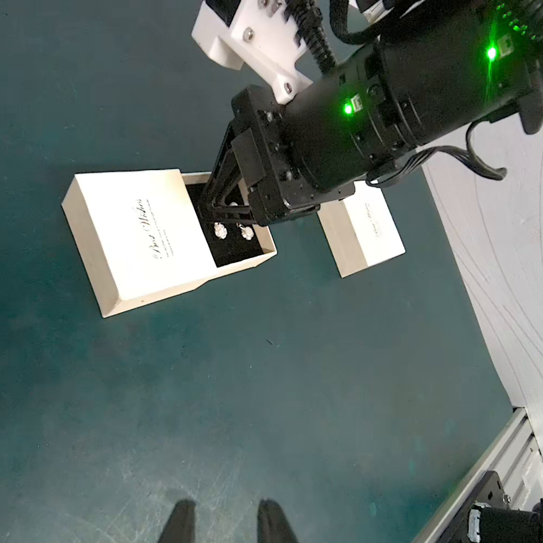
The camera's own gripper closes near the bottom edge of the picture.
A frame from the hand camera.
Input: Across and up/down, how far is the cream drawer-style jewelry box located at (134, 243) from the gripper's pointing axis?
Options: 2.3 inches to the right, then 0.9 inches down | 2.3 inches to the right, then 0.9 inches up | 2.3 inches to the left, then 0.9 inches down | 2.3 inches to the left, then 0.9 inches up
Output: 2.3 inches to the left, then 0.9 inches up
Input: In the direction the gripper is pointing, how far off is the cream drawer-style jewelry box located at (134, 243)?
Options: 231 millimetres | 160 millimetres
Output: 160 millimetres
